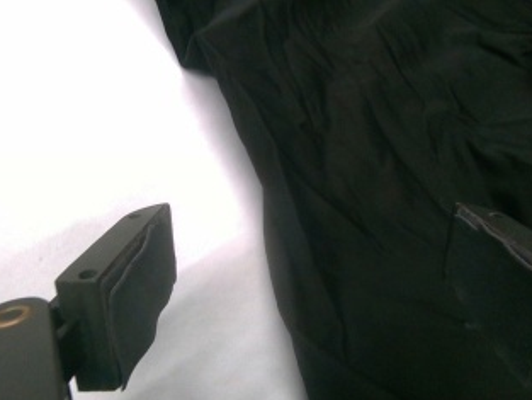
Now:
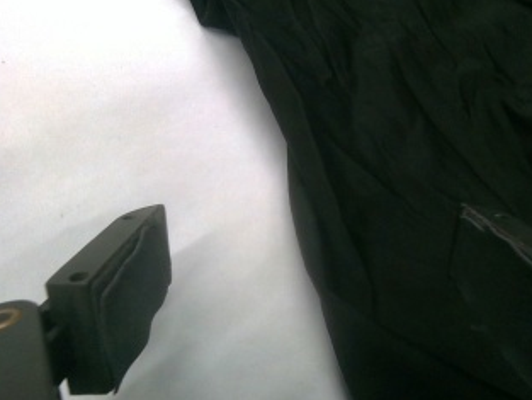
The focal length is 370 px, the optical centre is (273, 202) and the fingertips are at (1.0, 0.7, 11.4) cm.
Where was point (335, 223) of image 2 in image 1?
[307, 265]
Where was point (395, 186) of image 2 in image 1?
[365, 225]
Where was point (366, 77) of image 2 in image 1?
[339, 118]
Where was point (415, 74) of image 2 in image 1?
[386, 115]
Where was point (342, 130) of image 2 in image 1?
[315, 171]
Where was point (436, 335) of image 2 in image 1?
[403, 371]
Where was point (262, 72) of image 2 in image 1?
[238, 116]
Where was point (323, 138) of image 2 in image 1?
[297, 181]
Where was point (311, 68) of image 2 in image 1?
[286, 111]
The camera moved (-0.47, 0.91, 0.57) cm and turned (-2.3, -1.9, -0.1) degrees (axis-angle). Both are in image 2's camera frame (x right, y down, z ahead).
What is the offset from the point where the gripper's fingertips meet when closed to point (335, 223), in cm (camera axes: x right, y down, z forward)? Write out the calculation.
Match in image 1: (307, 265)
Lens distortion: small
Without the rotation = (307, 265) rotated by (2.3, 1.9, 0.1) degrees = (319, 250)
Parallax in y = 250 − 223 = 27 px
Pixels from centre = 250 − 202 = 48 px
Depth = (focal length × move down − pixels from centre × move ahead) ÷ parallax = (370 × 0.91 − 48 × 0.57) ÷ 27 = (336.7 − 27.36) ÷ 27 = 309.34 ÷ 27 = 11.5 cm
Right of the camera = (x − centre x) × depth ÷ focal length = (335 − 273) × 11.5 ÷ 370 = 1.9 cm
Down from the camera = (y − centre y) × depth ÷ focal length = (223 − 202) × 11.5 ÷ 370 = 0.7 cm
Offset = (right, down, depth) − fingertips = (1.9, 0.7, 11.5) − (1.0, 0.7, 11.4) = (0.9, 0.0, 0.1) cm
Would the fingertips close on that exact spot? yes
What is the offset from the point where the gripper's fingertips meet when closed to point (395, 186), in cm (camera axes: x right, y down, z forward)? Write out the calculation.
Match in image 1: (365, 225)
Lens distortion: small
Without the rotation = (365, 225) rotated by (2.3, 1.9, 0.1) degrees = (378, 210)
Parallax in y = 210 − 186 = 24 px
Pixels from centre = 210 − 202 = 8 px
Depth = (focal length × move down − pixels from centre × move ahead) ÷ parallax = (370 × 0.91 − 8 × 0.57) ÷ 24 = (336.7 − 4.56) ÷ 24 = 332.14 ÷ 24 = 13.8 cm
Right of the camera = (x − centre x) × depth ÷ focal length = (395 − 273) × 13.8 ÷ 370 = 4.6 cm
Down from the camera = (y − centre y) × depth ÷ focal length = (186 − 202) × 13.8 ÷ 370 = -0.6 cm
Offset = (right, down, depth) − fingertips = (4.6, -0.6, 13.8) − (1.0, 0.7, 11.4) = (3.6, -1.3, 2.4) cm
Would the fingertips close on that exact spot? no
